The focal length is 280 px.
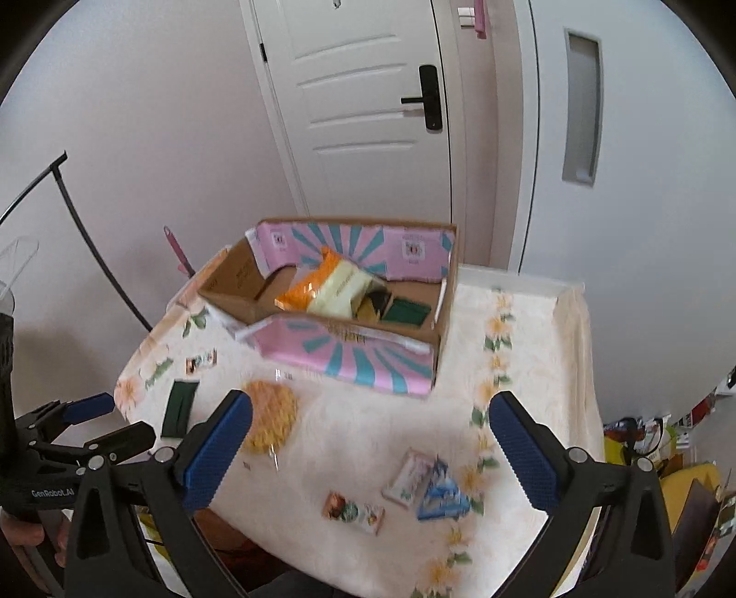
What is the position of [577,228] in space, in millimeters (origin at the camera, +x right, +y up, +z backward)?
(272, 111, -281)

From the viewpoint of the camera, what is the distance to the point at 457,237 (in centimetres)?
29.5

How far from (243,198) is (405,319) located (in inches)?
41.33

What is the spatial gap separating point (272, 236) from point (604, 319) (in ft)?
1.907

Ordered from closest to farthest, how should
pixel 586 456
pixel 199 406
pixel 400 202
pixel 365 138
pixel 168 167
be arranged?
pixel 586 456
pixel 199 406
pixel 168 167
pixel 365 138
pixel 400 202

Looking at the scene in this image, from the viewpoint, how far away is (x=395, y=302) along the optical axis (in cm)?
37.1

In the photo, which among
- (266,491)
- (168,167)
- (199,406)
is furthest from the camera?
(168,167)

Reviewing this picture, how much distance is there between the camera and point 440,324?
0.741 feet

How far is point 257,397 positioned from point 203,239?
2.956 ft

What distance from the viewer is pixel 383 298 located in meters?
0.384

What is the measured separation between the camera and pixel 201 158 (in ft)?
2.630

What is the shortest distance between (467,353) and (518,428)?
0.247m

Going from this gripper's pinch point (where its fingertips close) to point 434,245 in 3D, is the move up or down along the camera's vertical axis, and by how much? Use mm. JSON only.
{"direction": "up", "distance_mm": 122}

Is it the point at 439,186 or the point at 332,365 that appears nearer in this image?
the point at 332,365

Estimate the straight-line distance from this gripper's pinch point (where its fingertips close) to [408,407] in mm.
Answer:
169

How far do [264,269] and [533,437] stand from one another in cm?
43.9

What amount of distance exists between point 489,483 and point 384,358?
161 millimetres

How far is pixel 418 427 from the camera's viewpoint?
264mm

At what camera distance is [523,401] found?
0.260 meters

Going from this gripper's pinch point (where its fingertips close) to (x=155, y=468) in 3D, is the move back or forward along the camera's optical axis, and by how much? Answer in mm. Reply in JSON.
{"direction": "back", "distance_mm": 77}

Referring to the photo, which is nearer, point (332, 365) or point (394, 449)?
point (394, 449)

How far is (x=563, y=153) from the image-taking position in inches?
8.86

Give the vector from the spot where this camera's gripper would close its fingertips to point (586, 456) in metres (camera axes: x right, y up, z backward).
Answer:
(0.063, -0.005, 0.073)

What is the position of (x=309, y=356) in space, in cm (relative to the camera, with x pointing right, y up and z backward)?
(-6.9, -5.0, -32.4)

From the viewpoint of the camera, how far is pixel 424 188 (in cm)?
110.4

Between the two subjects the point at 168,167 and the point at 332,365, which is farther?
the point at 168,167

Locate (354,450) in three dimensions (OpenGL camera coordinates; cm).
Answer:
(-1.4, -13.5, -25.7)
